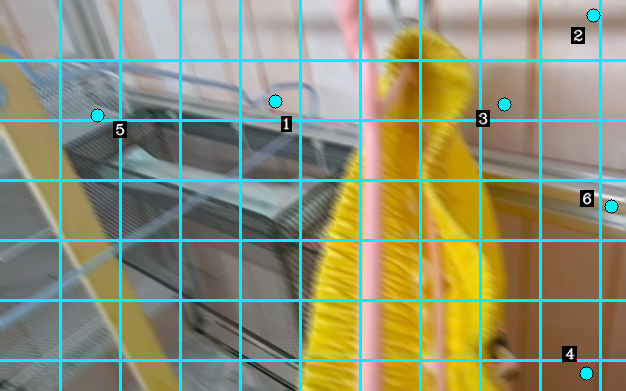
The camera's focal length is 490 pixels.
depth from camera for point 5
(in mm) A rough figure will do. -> 602
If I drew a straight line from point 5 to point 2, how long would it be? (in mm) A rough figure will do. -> 530
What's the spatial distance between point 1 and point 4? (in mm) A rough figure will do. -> 380
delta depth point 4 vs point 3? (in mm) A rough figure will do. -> 56
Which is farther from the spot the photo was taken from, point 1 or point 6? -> point 1
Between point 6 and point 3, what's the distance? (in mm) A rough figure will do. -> 100
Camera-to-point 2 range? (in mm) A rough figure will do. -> 280
